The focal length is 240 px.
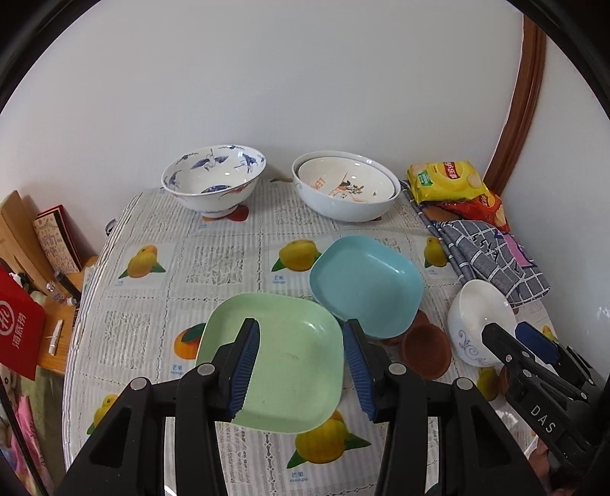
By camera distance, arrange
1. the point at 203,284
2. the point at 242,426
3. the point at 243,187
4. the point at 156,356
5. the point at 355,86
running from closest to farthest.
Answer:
the point at 242,426, the point at 156,356, the point at 203,284, the point at 243,187, the point at 355,86

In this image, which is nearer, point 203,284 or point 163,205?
point 203,284

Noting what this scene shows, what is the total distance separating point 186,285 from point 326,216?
24.1 cm

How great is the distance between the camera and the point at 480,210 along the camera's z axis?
406 millimetres

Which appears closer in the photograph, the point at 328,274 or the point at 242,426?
the point at 242,426

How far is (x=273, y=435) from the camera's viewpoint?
0.188 meters

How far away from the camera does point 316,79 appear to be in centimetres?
34.0

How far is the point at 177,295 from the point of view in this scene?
277mm

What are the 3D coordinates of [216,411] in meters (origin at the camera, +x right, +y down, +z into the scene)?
(-0.028, 0.048, 0.063)

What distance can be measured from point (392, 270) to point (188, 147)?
1.472 ft

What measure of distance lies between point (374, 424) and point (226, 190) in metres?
0.341

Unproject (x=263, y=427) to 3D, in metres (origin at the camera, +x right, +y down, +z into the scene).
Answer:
(-0.035, 0.148, 0.177)

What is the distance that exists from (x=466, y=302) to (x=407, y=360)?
5.13 inches

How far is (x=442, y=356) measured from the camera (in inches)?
8.91

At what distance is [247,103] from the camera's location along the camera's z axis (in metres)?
0.359

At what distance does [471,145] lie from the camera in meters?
0.455

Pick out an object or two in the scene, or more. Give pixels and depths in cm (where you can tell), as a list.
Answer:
- red box (19, 332)
- blue-patterned bowl (214, 183): 41.6 cm
- white bowl (480, 321): 26.5 cm
- blue square plate (366, 286): 30.9 cm
- green square plate (282, 359): 23.5 cm

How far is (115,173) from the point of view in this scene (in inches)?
15.24
